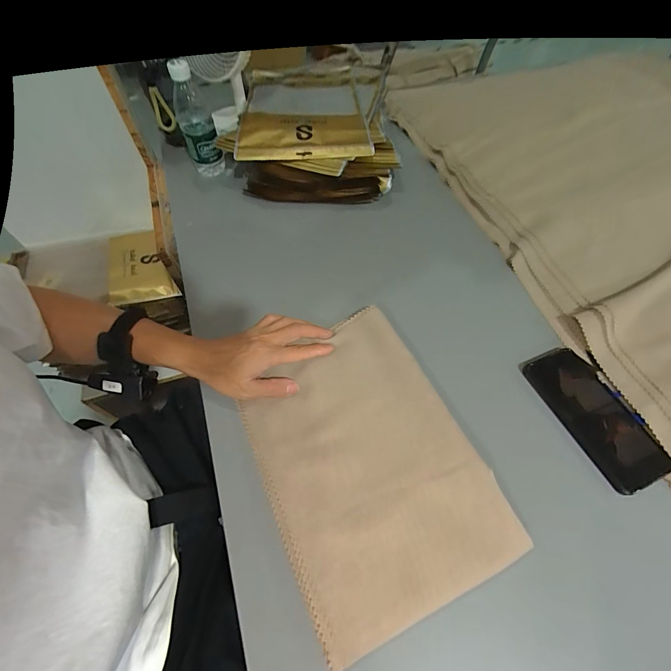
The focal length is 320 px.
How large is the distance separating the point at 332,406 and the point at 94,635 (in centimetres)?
26.6

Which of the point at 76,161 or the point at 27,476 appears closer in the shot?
the point at 27,476

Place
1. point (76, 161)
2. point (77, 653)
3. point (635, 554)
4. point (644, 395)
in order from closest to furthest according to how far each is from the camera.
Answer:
point (77, 653), point (635, 554), point (644, 395), point (76, 161)

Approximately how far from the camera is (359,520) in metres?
0.318

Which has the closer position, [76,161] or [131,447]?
[131,447]

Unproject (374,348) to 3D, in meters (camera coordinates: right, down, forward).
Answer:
(0.050, 0.017, 0.416)

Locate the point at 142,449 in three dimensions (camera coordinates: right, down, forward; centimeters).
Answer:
(-26.5, 15.7, 44.6)

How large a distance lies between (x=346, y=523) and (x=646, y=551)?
301 mm

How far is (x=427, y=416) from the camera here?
0.366 meters

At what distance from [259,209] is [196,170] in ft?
0.538

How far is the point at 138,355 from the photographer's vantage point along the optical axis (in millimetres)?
380

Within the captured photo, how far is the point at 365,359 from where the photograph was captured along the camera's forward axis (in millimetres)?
411

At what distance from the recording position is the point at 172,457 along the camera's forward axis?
44.3 cm

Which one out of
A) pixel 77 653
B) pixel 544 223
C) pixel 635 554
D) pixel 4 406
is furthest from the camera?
pixel 544 223

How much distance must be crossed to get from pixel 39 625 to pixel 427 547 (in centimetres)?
30.9

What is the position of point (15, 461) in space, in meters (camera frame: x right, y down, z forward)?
(-0.247, 0.098, 0.251)

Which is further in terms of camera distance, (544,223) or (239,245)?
(239,245)

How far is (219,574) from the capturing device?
0.370 metres

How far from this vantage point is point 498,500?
33.2cm

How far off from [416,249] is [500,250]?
5.80 inches

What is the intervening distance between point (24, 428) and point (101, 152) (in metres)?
0.617

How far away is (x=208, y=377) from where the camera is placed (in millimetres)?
383

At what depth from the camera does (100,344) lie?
372mm
